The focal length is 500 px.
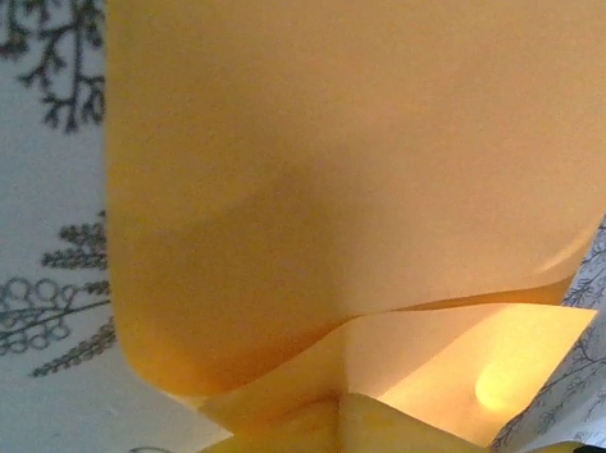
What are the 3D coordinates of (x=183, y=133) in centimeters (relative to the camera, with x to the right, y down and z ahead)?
(-1.3, -1.0, 5.5)

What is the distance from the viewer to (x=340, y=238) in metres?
0.07

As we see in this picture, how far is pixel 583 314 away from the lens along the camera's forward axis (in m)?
0.12

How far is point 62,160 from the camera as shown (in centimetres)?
5.1

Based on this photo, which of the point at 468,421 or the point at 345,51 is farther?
the point at 468,421

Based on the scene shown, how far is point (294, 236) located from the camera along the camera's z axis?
0.226 ft

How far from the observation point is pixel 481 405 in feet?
0.38

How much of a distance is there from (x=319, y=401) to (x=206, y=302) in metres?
0.03

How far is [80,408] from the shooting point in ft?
0.21

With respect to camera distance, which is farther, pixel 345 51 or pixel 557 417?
pixel 557 417

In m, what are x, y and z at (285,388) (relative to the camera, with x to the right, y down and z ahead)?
(-0.003, 0.027, 0.082)

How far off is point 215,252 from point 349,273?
23mm

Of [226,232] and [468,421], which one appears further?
[468,421]

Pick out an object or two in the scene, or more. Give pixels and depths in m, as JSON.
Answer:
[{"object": "sheet", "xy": [402, 149], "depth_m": 0.071}]

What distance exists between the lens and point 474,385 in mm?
112

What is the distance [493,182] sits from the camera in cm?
8.4

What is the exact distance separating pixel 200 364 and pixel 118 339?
13mm

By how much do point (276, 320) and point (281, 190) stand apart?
0.02m
